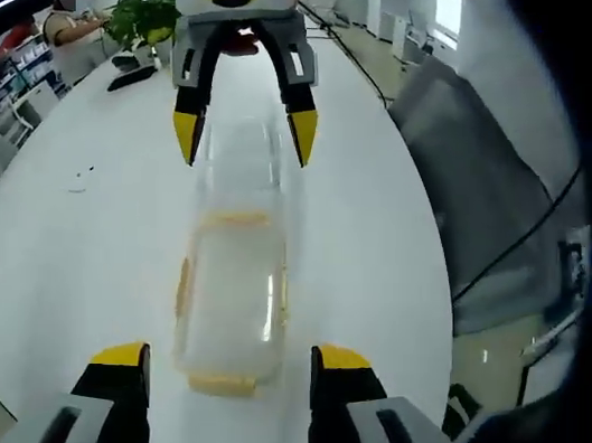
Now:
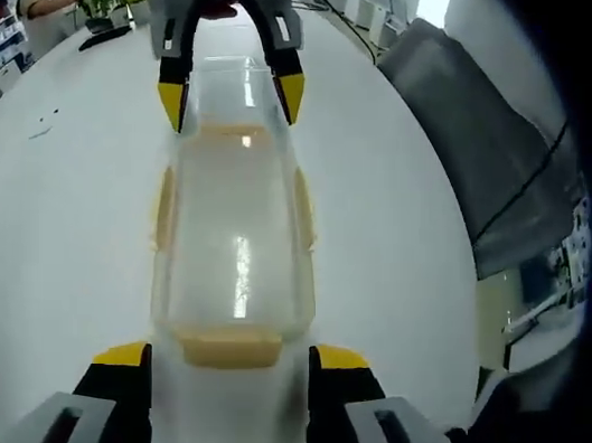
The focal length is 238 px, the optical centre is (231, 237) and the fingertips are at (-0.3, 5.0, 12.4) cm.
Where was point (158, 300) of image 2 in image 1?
[175, 354]
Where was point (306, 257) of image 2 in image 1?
[281, 327]
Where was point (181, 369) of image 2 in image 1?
[188, 395]
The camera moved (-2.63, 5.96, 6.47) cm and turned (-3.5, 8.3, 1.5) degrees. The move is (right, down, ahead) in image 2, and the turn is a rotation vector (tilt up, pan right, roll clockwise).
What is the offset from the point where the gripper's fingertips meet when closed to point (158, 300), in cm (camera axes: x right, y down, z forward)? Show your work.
Match in image 1: (175, 354)
Lens distortion: too large to triangulate
Depth ≈ 16.2 cm
Right of the camera ≈ -5.3 cm
Down from the camera ≈ 4.5 cm
Offset = (right, down, depth) − fingertips = (-5.3, 4.5, 16.2) − (-0.3, 5.0, 12.4) = (-5.0, -0.5, 3.8) cm
Is that point where the fingertips would close? no
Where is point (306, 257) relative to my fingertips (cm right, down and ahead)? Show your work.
Match in image 1: (281, 327)
Lens distortion: too large to triangulate
Depth ≈ 17.2 cm
Right of the camera ≈ 5.6 cm
Down from the camera ≈ 1.5 cm
Offset = (right, down, depth) − fingertips = (5.6, 1.5, 17.2) − (-0.3, 5.0, 12.4) = (5.9, -3.5, 4.8) cm
Is that point where the fingertips would close? no
